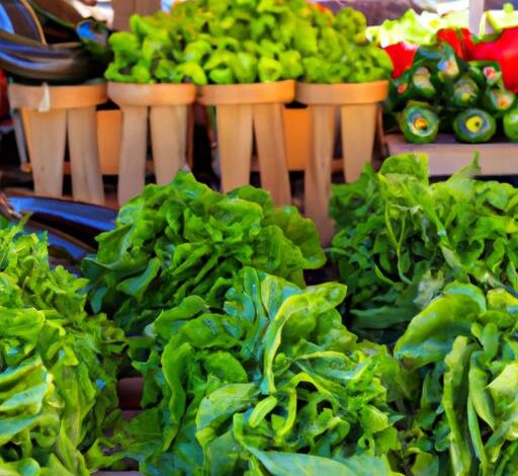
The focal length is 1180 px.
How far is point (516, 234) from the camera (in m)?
1.28
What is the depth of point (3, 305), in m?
1.13
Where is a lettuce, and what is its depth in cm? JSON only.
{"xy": [193, 249], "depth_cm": 124.9}
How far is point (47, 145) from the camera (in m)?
1.59
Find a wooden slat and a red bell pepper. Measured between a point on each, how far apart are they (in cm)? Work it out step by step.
Wooden slat: at (320, 169), depth ≈ 161.3 cm
Red bell pepper: at (401, 57), depth ≈ 202.1 cm
Difference in the image plane ≈ 26.9 cm
Depth difference = 202.1 − 161.3 = 40.8 cm
Distance = √(difference in the image plane² + depth difference²) = √(26.9² + 40.8²) = 48.9 cm
